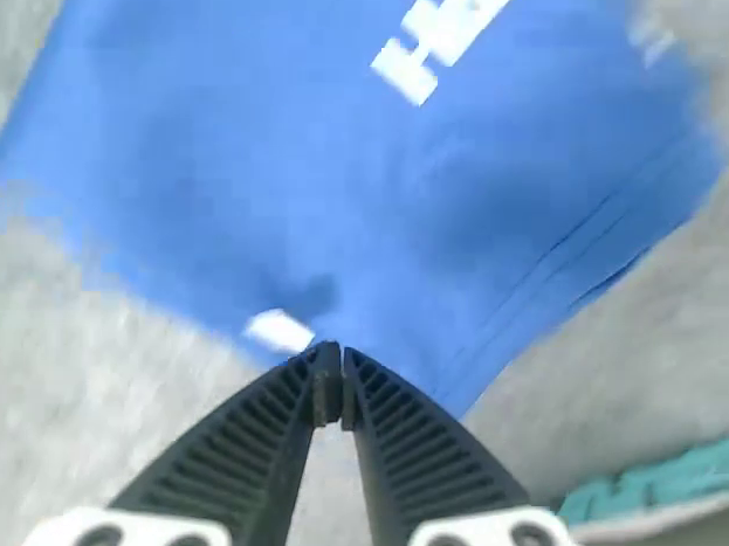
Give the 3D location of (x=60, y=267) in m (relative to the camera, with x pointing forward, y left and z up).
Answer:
(0.191, 0.108, 0.002)

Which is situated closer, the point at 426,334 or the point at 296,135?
the point at 296,135

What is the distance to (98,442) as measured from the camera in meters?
0.216

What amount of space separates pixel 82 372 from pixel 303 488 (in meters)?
0.099

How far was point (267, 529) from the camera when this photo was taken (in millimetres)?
84

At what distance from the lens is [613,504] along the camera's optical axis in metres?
0.212

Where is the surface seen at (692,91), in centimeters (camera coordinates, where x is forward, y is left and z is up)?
(16.8, -10.5, 5.8)

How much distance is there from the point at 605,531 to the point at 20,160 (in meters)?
0.253

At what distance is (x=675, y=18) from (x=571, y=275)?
8.7cm

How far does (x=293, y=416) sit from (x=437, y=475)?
32 millimetres

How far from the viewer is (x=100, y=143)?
176 mm

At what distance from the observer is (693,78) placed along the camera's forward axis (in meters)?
0.166

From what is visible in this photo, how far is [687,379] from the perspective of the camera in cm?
20.6

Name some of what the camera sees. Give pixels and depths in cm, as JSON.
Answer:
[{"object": "white tag", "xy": [279, 331], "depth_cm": 20.0}]

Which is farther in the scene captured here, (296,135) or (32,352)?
(32,352)

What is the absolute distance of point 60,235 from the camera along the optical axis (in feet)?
0.613

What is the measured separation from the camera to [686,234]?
0.186 m

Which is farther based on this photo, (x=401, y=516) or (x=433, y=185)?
(x=433, y=185)
